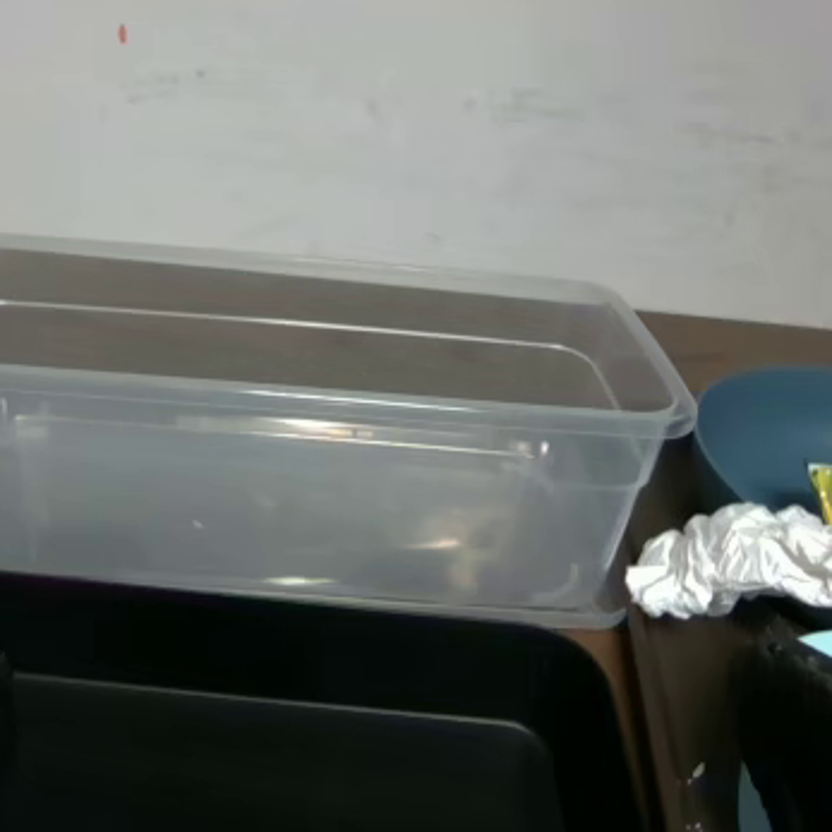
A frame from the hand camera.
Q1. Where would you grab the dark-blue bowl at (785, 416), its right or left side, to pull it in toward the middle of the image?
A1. left

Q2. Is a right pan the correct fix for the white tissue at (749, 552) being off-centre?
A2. yes

